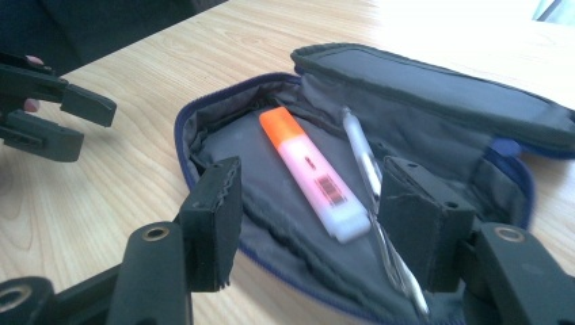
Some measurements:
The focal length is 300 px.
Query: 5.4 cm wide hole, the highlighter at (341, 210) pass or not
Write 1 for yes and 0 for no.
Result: 1
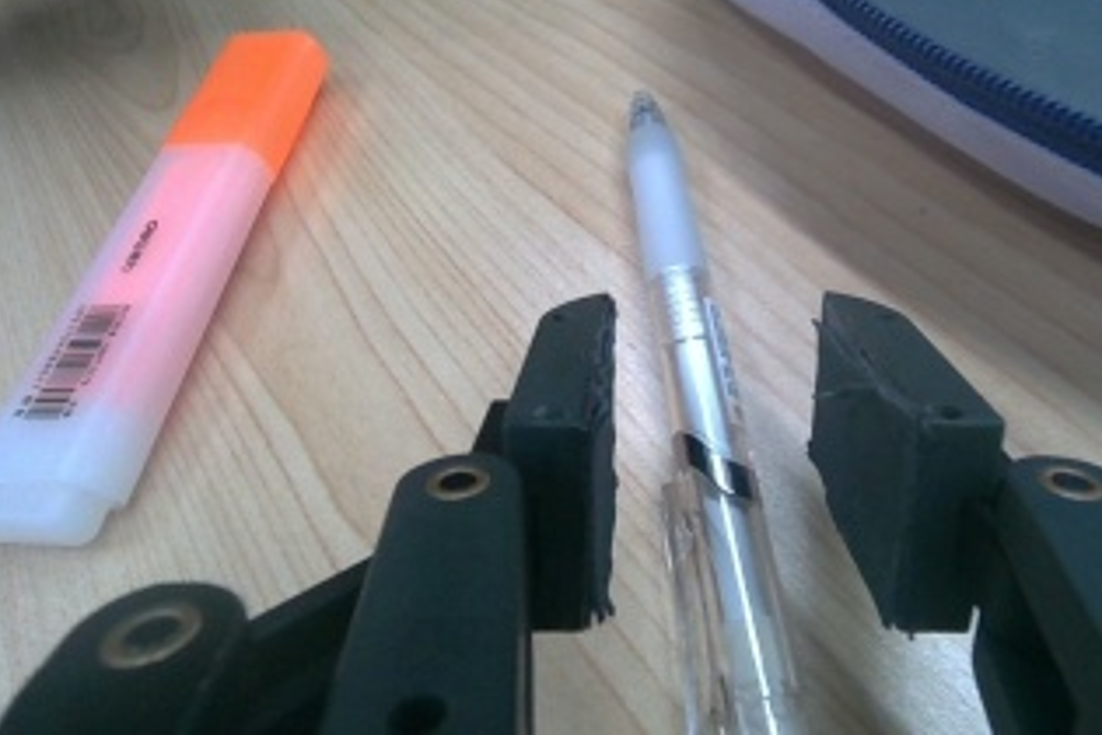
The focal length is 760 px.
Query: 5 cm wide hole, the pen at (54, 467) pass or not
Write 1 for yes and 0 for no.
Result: 1
